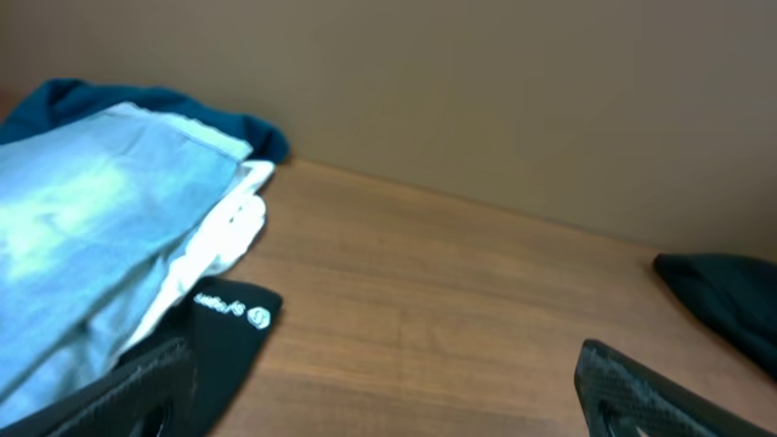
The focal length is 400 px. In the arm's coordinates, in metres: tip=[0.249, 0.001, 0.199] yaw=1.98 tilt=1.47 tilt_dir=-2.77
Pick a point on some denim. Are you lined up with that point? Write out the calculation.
Denim: at (114, 182)
Where the gripper would land if lowered vertically: below the picture
Offset right in the picture ≈ -0.229 m
Offset up in the picture ≈ 0.276 m
Picture right, in the arm's axes = (cos(yaw), sin(yaw)) = (cos(1.98), sin(1.98)) = (-0.398, 0.917)
Picture up, in the arm's axes = (-sin(yaw), cos(yaw)) = (-0.917, -0.398)
Move = offset right * picture right + offset up * picture up = -0.229 * (-0.398, 0.917) + 0.276 * (-0.917, -0.398) = (-0.162, -0.320) m
Target = tip + move = (0.249, 0.001) + (-0.162, -0.320) = (0.087, -0.319) m
Distance to move = sqrt((-0.162)^2 + (-0.320)^2) = 0.359 m
Lined up (within 0.02 m)? 0.359 >= 0.02, so no
